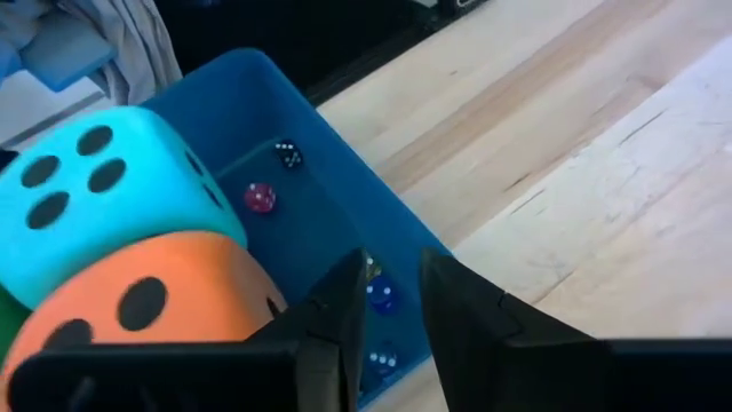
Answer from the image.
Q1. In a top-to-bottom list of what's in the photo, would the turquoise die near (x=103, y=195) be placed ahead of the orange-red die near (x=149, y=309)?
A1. yes

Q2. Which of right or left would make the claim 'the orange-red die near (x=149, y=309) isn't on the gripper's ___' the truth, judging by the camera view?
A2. right

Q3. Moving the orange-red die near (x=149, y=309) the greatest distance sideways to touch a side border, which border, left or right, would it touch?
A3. right

